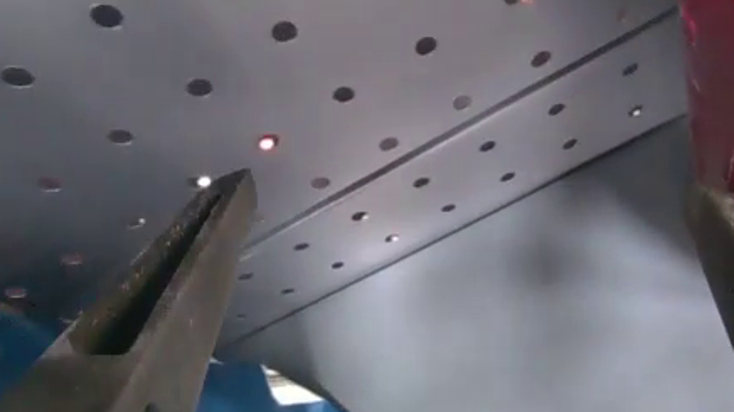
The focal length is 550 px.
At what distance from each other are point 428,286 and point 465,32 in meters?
0.096

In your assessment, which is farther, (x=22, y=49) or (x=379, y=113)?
(x=379, y=113)

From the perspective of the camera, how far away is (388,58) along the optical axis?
5.19 inches

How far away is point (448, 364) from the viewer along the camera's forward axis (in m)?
0.187

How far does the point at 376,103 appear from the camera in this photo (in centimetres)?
14.2

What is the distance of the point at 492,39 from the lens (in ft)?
0.439

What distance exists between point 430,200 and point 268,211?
5.1 centimetres

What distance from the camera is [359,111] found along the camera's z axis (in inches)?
5.66

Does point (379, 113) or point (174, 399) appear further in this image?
point (379, 113)

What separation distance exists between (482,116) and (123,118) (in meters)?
0.091

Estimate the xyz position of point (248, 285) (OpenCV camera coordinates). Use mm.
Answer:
(-41, 28, 198)

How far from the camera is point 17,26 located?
10.9cm

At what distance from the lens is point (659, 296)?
0.550ft

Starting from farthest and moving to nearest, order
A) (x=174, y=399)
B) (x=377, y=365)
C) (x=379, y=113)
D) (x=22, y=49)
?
(x=377, y=365) > (x=379, y=113) > (x=22, y=49) > (x=174, y=399)

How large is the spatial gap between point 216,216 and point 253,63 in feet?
0.126

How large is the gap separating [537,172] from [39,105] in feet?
0.456

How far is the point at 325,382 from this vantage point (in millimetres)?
204

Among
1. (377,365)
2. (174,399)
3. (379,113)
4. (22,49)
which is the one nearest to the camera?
(174,399)

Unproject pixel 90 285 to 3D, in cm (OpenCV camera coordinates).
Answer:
(-8.5, 2.5, 18.0)

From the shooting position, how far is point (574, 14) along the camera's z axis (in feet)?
0.435

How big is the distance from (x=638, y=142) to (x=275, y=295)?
0.463 feet

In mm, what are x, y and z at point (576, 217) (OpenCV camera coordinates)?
(74, 4, 186)

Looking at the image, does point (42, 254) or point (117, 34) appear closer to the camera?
point (117, 34)
